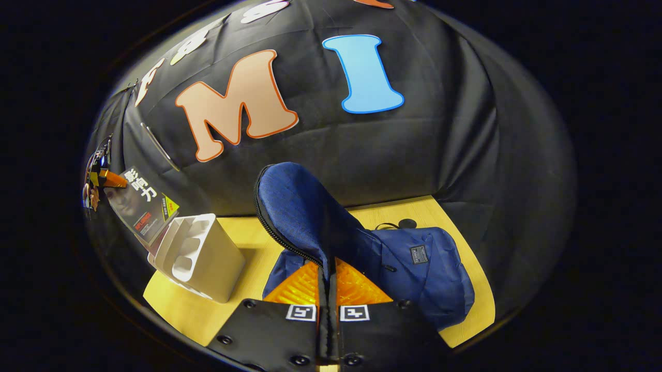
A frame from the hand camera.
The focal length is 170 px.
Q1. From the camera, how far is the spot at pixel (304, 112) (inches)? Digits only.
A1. 14.3

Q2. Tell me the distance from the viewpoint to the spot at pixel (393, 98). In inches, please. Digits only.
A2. 12.9

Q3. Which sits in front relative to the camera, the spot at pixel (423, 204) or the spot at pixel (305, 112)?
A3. spot at pixel (305, 112)

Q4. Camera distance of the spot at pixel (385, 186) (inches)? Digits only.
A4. 18.9

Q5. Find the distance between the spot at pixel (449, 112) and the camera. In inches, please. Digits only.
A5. 12.6

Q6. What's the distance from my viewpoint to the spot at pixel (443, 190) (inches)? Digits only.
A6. 18.3

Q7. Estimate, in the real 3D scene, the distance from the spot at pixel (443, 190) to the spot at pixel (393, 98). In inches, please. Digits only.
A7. 14.4

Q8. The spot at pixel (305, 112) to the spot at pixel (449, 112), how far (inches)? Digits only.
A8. 15.4

